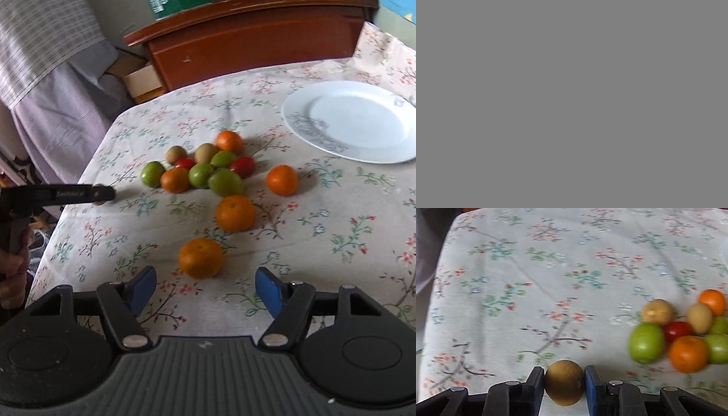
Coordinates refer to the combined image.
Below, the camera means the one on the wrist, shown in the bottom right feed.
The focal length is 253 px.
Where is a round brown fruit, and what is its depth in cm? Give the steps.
Pixel: (564, 383)
Endpoints: (565, 360), (565, 406)
Apparent size = 406 - 360 = 46 px
Real size ≈ 2.6 cm
Distance from the camera = focal length × real size / apparent size = 253 × 2.6 / 46 = 14.3 cm
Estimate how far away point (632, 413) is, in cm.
7.8
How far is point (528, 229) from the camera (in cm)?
32.2
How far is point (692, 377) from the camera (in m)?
0.189
